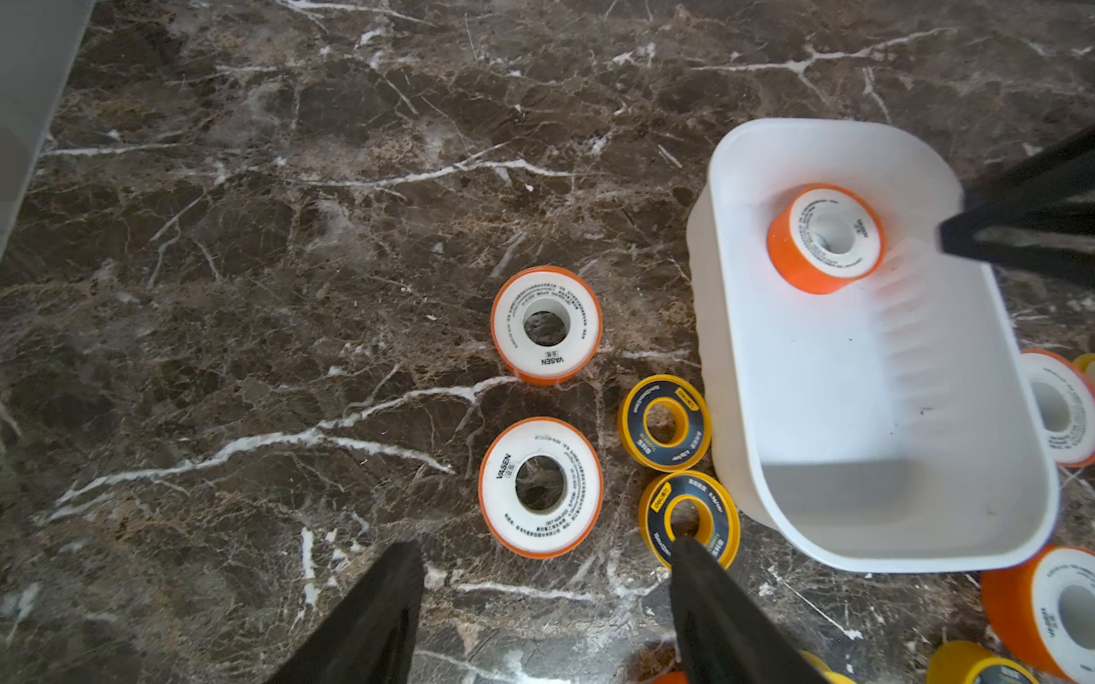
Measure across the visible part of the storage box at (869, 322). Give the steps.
Real size ~ 24.6 cm
Endpoints: (845, 121), (899, 572)
Size in pixels = sqrt((899 - 845)**2 + (572 - 121)**2) = 454 px
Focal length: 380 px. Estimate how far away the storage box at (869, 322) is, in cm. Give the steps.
Depth = focal length * real size / size in pixels = 380 * 24.6 / 454 = 20.6 cm
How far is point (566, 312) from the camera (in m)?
0.251
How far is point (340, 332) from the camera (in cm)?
25.9
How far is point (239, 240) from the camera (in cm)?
27.2
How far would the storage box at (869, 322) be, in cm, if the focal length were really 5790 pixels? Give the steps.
Depth = focal length * real size / size in pixels = 5790 * 24.6 / 454 = 313.7 cm
